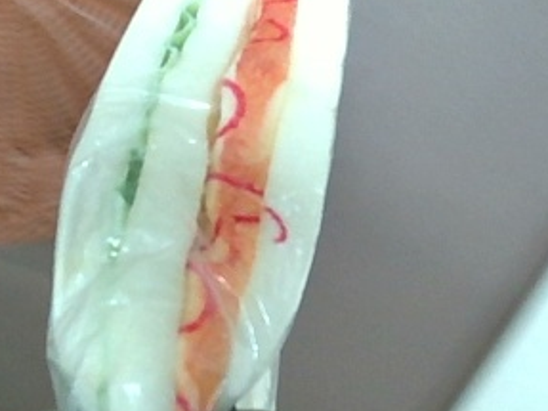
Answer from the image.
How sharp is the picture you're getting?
Somewhat soft and grainy
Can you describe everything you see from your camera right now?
A sandwich in clear plastic wrap fills much of the left and centre of the view, with red printed markings on the wrapper and green and orange fillings between pale slices. A brown surface is visible behind it on the left. The background on the right is plain grey, with a pale area in the lower right corner.
Report the depth value at the sandwich seen at 201,222. No need to be exact.
142 mm
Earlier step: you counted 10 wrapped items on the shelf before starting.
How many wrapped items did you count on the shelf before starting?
I counted 10 wrapped items on the shelf before starting.
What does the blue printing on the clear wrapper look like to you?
The printing is red, not blue.
